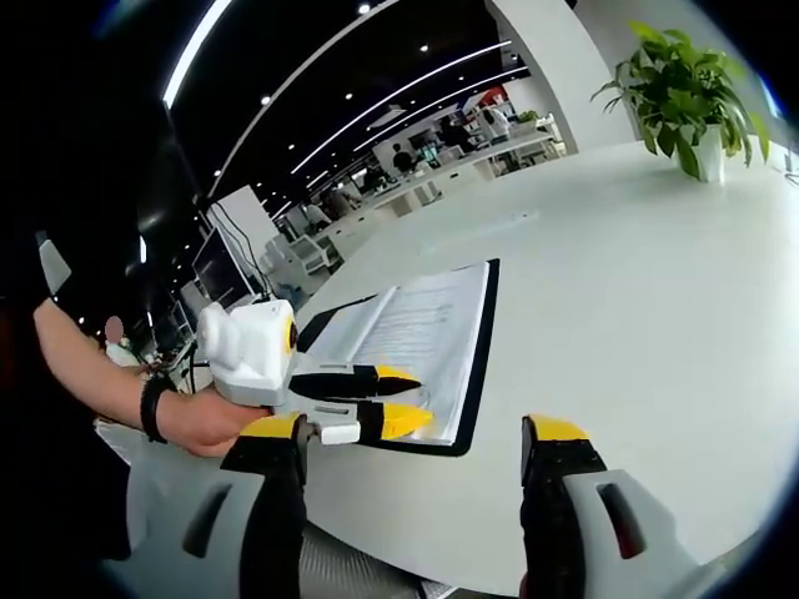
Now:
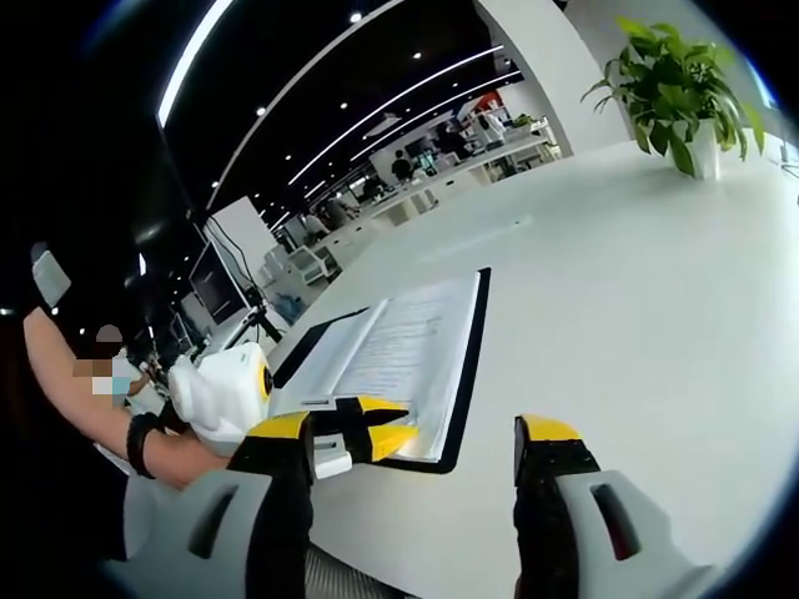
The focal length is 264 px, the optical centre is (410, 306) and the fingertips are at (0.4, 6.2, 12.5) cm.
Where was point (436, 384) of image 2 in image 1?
[448, 370]
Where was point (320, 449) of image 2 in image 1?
[332, 413]
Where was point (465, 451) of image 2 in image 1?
[478, 436]
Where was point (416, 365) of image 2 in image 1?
[427, 350]
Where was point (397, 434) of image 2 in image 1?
[410, 415]
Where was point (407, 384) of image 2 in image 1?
[419, 369]
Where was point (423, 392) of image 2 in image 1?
[435, 377]
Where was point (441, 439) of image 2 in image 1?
[454, 423]
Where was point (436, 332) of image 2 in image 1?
[446, 320]
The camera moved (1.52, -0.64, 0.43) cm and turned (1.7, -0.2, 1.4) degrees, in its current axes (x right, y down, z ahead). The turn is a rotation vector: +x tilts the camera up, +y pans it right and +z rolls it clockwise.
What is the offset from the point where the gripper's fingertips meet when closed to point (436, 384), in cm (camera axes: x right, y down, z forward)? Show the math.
In image 1: (448, 370)
Lens distortion: small
Without the rotation = (448, 370) rotated by (-1.7, 0.2, -1.4) degrees = (451, 377)
Shift in x = 451 - 436 = 15 px
Pixels from centre = 451 - 410 = 41 px
Depth = (focal length * move right - pixels from centre * move ahead) / shift = (264 * 1.52 - 41 * 0.43) / 15 = (401.28 - 17.63) / 15 = 383.65 / 15 = 25.6 cm
Right of the camera ≈ 2.6 cm
Down from the camera ≈ 7.9 cm
Offset = (right, down, depth) - fingertips = (2.6, 7.9, 25.6) - (0.4, 6.2, 12.5) = (2.2, 1.7, 13.1) cm
Between the fingers? no
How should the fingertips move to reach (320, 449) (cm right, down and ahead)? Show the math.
In image 1: (332, 413)
Lens distortion: too large to triangulate
Estimated depth ≈ 17.5 cm
Right of the camera ≈ -7.0 cm
Down from the camera ≈ 11.2 cm
Offset = (right, down, depth) - fingertips = (-7.0, 11.2, 17.5) - (0.4, 6.2, 12.5) = (-7.4, 5.0, 5.0) cm
Between the fingers? no
